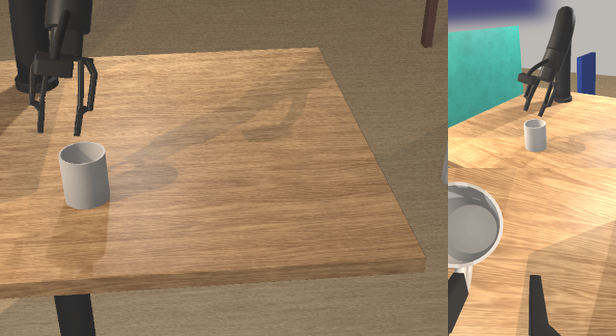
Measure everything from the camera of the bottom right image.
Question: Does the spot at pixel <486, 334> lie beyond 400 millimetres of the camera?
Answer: no

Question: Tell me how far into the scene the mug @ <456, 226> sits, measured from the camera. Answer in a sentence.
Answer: It's 185 millimetres away.

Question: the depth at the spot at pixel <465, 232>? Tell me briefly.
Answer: 189 millimetres or so.

